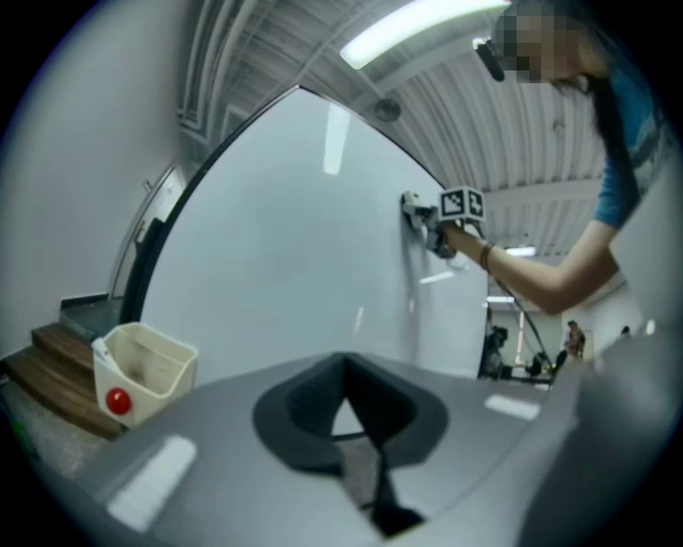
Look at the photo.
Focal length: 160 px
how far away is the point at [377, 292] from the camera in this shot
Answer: 39.4 centimetres.
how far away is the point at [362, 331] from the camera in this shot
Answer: 36.1 centimetres.
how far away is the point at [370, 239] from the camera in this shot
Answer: 40.5 centimetres.
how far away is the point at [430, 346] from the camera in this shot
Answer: 47.6 centimetres.
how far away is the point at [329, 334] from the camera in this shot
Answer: 32.4 centimetres.
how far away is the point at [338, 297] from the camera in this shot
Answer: 34.3 centimetres.
